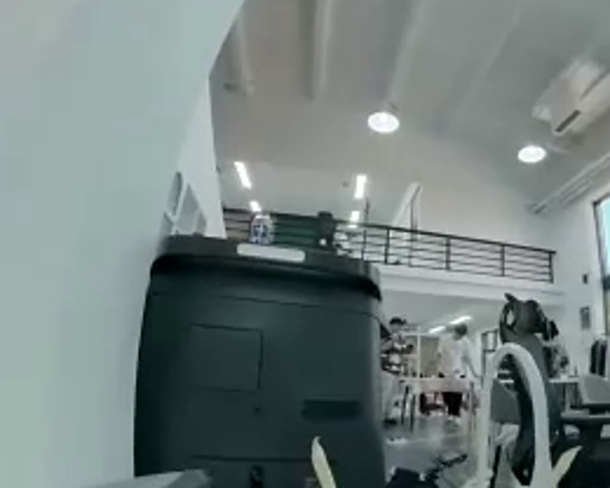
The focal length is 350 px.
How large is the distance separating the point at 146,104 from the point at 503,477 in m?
2.377

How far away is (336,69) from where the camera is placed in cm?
567.7

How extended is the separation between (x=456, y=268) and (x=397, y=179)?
1928 mm

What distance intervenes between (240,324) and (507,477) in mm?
2013

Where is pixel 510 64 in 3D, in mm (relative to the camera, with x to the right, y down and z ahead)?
(2766, -2815, 4474)

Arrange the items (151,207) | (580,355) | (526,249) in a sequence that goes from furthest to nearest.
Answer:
(526,249) → (580,355) → (151,207)

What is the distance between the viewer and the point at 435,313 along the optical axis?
5740mm

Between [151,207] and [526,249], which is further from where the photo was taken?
[526,249]

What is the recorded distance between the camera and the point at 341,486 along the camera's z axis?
0.619 m

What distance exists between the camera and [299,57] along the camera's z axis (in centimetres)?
564.2

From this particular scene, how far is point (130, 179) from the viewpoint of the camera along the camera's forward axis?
0.605m

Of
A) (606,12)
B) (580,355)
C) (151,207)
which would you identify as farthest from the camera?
(580,355)

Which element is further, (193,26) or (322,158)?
(322,158)

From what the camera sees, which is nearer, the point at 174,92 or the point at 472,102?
the point at 174,92

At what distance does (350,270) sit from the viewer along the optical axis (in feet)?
2.377

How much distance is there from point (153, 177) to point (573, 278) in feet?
23.044

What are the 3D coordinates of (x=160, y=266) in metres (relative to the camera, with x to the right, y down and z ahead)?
(-0.292, 0.039, 0.755)

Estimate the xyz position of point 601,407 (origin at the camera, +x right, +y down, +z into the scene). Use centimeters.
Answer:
(131.2, 74.2, 111.1)

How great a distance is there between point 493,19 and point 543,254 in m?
4.519

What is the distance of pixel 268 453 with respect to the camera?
2.074ft

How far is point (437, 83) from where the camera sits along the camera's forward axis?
5254 millimetres

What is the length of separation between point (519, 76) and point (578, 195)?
9.047 ft

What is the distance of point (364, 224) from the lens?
6.187 m
